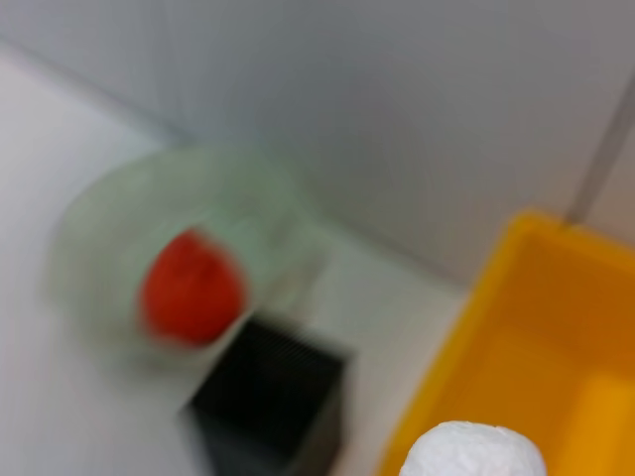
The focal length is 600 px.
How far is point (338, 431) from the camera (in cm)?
42.0
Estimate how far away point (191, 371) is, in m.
0.47
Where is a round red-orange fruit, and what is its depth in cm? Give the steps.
Pixel: (192, 293)
Endpoints: (156, 259), (225, 328)
Size in pixels = sqrt((225 - 156)^2 + (328 - 259)^2) = 98 px
Real size ≈ 7.8 cm
Distance = focal length * real size / size in pixels = 600 * 7.8 / 98 = 47.8 cm
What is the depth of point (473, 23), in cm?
36.3
